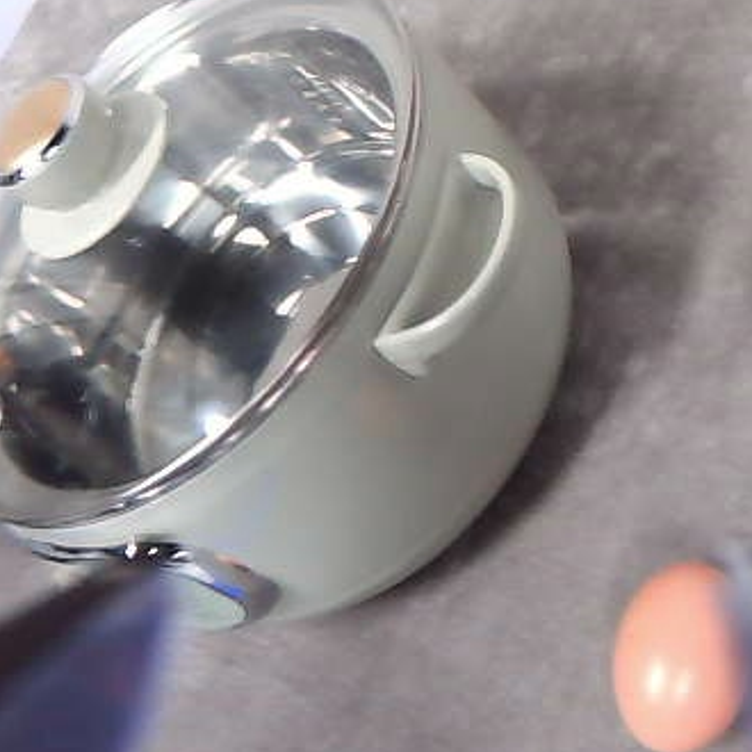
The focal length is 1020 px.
To reach the pot located at <456, 365>, the egg would have to move horizontally in the image, toward the left.
the on-screen vertical direction for getting the egg to the pot located at <456, 365> is up
